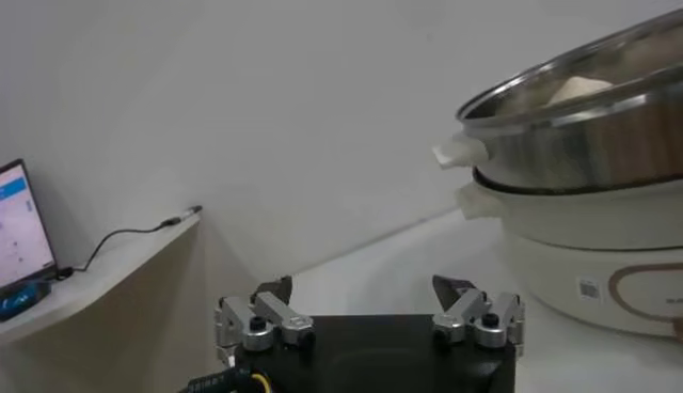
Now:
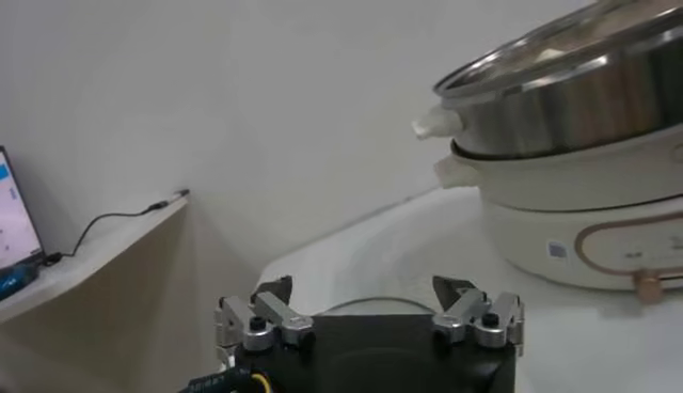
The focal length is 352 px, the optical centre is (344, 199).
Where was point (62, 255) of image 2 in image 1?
[74, 270]
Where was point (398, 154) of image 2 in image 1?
[414, 175]
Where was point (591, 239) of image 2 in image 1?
[627, 281]
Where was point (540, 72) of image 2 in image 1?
[572, 108]
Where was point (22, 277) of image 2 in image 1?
[34, 293]
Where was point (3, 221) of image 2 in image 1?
[18, 233]
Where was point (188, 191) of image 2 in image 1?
[201, 208]
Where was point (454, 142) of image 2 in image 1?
[476, 169]
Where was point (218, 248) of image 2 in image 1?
[229, 265]
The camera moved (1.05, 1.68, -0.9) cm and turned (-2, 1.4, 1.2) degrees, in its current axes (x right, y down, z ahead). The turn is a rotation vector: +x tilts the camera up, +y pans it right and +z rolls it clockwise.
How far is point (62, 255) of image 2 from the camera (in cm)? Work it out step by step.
Match in image 1: (74, 270)
Lens distortion: small
With the camera's turn undone = (74, 270) rotated by (2, -1.4, -1.2) degrees = (63, 264)
Disparity in y = 264 - 255 = 9 px, too small to triangulate
Depth by eye ≈ 65.7 cm
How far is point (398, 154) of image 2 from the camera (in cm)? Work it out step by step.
Match in image 1: (414, 175)
Lens distortion: small
With the camera's turn undone = (414, 175) rotated by (2, -1.4, -1.2) degrees = (405, 161)
Disparity in x = 405 - 398 = 7 px, too small to triangulate
Depth by eye ≈ 71.2 cm
